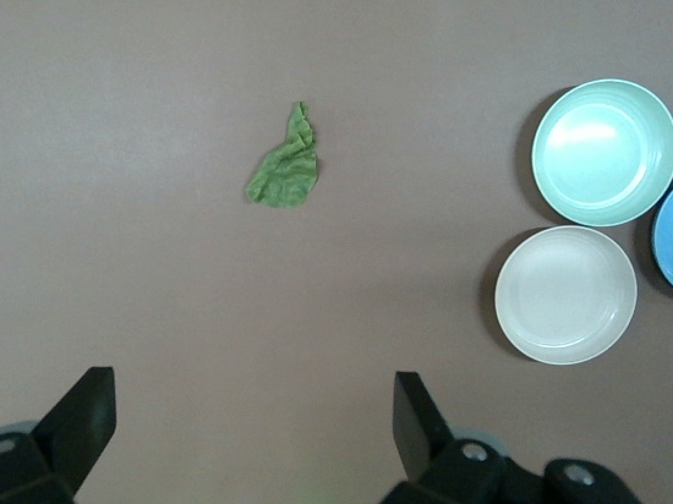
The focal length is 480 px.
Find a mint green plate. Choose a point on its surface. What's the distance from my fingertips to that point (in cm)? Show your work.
Where the fingertips would meet: at (255, 394), depth: about 16.4 cm
Mint green plate: at (603, 140), depth: about 65.3 cm
Ahead = object depth - fingertip depth = 65.3 - 16.4 = 48.9 cm
Right of the fingertips: about 45.3 cm
Down from the fingertips: about -16.7 cm
Distance = sqrt(ahead^2 + right^2 + down^2) = sqrt(48.9^2 + 45.3^2 + (-16.7)^2) = 68.7 cm
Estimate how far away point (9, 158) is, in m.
0.660
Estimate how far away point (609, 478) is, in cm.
9.5
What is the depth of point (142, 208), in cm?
66.7
